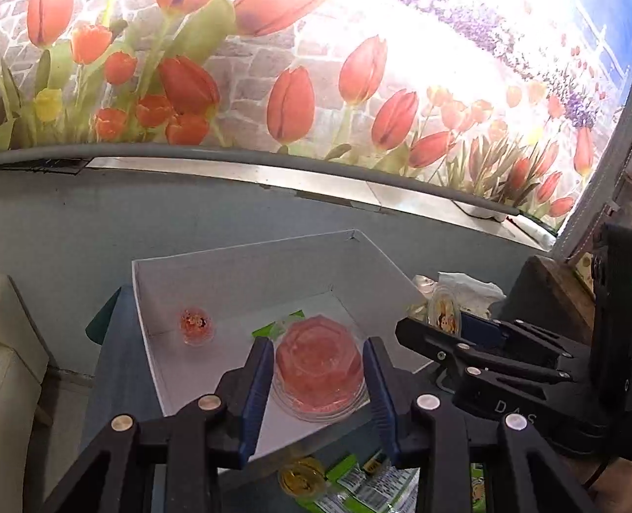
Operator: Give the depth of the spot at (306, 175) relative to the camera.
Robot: The camera is 484 mm from the spot at (306, 175).
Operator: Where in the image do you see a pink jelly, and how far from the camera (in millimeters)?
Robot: (318, 360), 114 mm
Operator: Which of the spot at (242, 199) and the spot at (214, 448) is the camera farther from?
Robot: The spot at (242, 199) is further.
